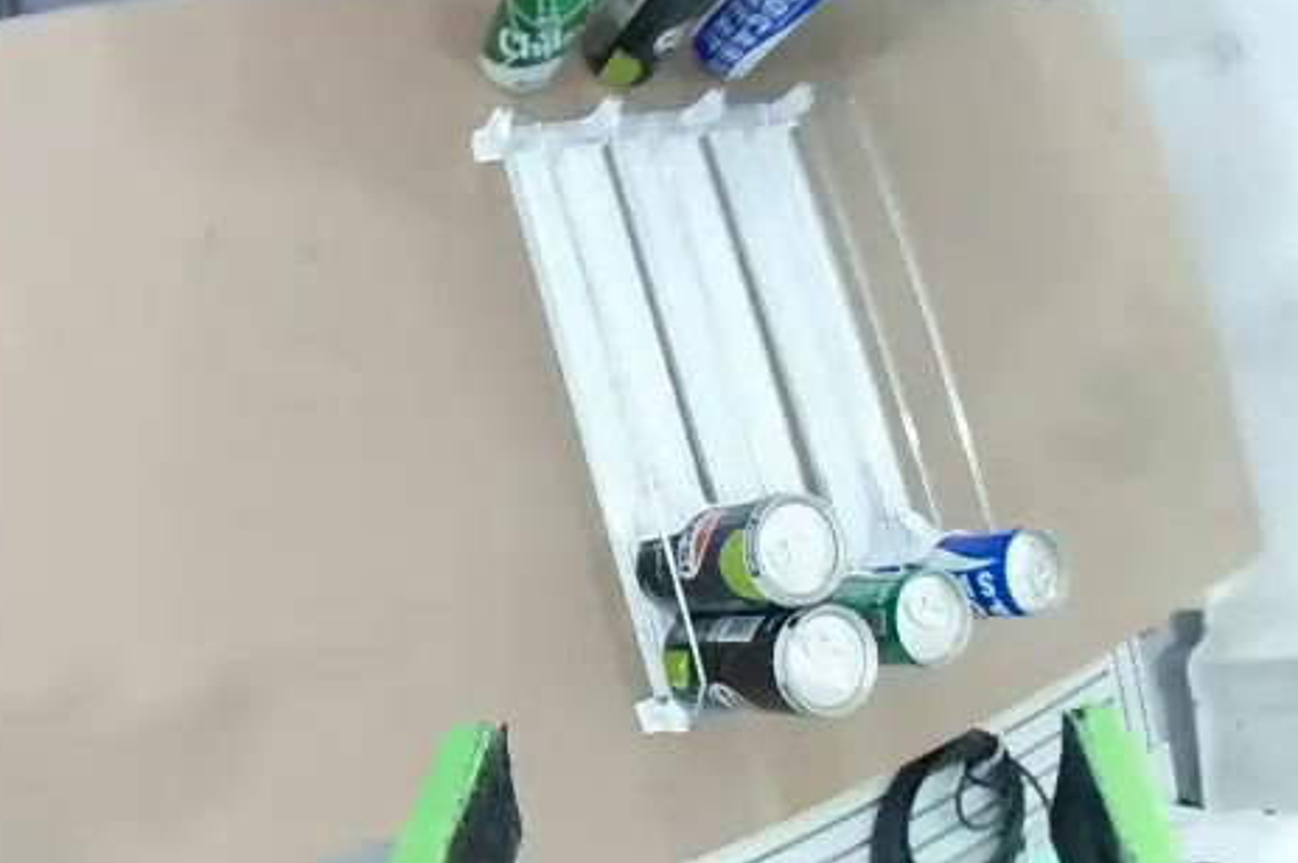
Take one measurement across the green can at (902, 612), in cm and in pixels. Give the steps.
Actual size ≈ 4.6 cm
Edges: (902, 572), (902, 662)
Size in the image = 662 − 572 = 90 px
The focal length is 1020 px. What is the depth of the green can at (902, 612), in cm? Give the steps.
Distance from the camera = focal length × actual size ÷ size in the image = 1020 × 4.6 ÷ 90 = 52.1 cm
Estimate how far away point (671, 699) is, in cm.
57.8
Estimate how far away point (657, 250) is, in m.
0.637
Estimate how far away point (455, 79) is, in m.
0.610
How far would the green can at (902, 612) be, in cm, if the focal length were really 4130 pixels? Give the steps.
Distance from the camera = focal length × actual size ÷ size in the image = 4130 × 4.6 ÷ 90 = 211.1 cm
